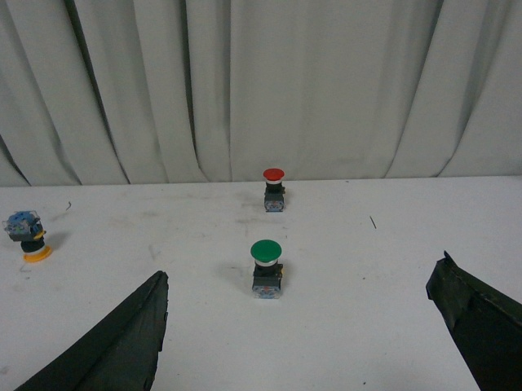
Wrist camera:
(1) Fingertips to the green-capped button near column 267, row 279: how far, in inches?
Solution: 12.5 inches in a straight line.
